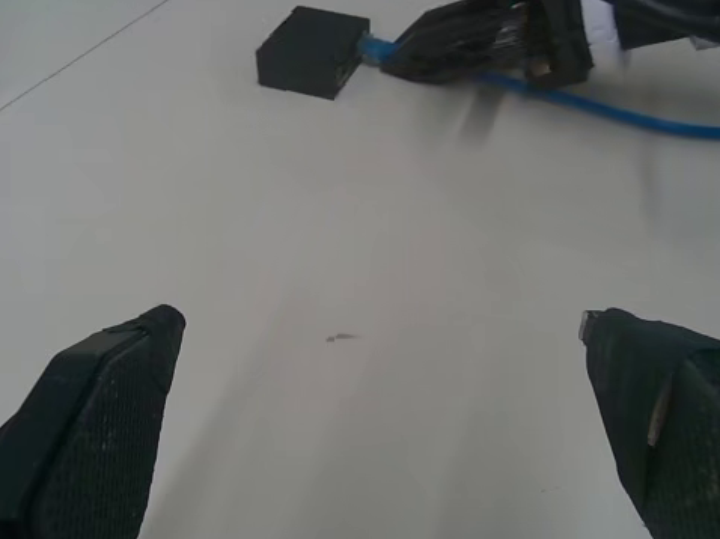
Where in the image can you see the box?
Answer: (312, 51)
When you look at this picture and think about how far things are from the camera, which would you say is nearer, the spot at (529, 152) or the spot at (654, 518)? Answer in a sentence.
Answer: Depth-wise, of the spot at (529, 152) and the spot at (654, 518), the nearer is the spot at (654, 518).
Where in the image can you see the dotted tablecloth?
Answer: I can't spot any dotted tablecloth.
